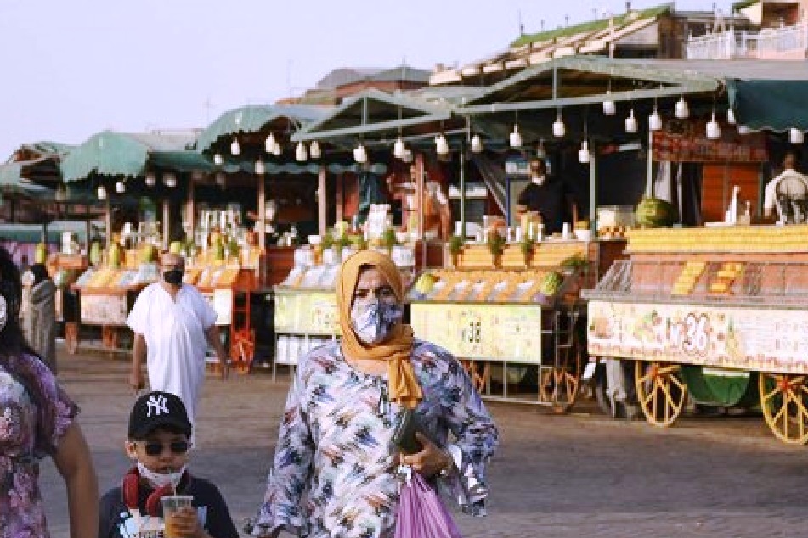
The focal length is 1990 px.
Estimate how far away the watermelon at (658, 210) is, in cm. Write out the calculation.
Edges: (635, 213), (676, 213)
Physical size ≈ 38.8 cm
Apparent size = 676 - 635 = 41 px
Distance from the camera = focal length × physical size / apparent size = 1990 × 38.8 / 41 = 1883.2 cm
